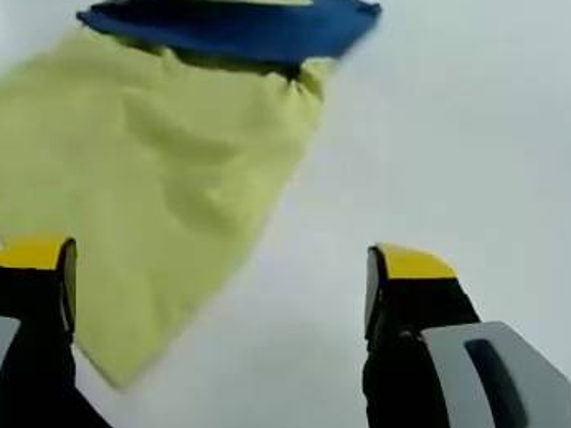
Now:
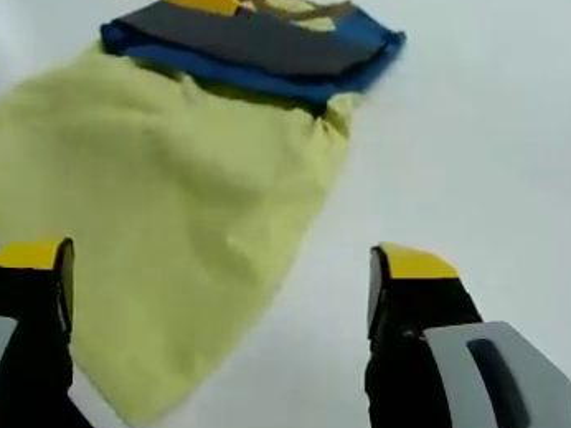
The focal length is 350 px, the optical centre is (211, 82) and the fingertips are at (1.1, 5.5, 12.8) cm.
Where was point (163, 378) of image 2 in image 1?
[143, 330]
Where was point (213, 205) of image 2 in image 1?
[193, 166]
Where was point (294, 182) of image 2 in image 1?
[270, 140]
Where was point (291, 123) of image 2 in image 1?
[267, 86]
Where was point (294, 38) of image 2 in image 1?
[272, 13]
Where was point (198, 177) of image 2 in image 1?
[179, 141]
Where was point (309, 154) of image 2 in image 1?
[284, 114]
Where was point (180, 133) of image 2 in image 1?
[161, 102]
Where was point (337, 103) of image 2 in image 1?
[311, 66]
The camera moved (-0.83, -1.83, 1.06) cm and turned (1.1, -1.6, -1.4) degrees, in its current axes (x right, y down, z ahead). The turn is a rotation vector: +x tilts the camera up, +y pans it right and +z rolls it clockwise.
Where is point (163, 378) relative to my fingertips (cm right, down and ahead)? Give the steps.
In image 1: (143, 330)
Lens distortion: too large to triangulate
Depth ≈ 12.2 cm
Right of the camera ≈ -2.3 cm
Down from the camera ≈ 14.1 cm
Offset = (right, down, depth) − fingertips = (-2.3, 14.1, 12.2) − (1.1, 5.5, 12.8) = (-3.4, 8.6, -0.6) cm
Between the fingers? no
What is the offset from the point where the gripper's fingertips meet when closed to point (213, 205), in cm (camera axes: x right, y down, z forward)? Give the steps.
In image 1: (193, 166)
Lens distortion: too large to triangulate
Depth ≈ 20.1 cm
Right of the camera ≈ 0.1 cm
Down from the camera ≈ 7.4 cm
Offset = (right, down, depth) − fingertips = (0.1, 7.4, 20.1) − (1.1, 5.5, 12.8) = (-1.0, 1.9, 7.3) cm
Between the fingers? no
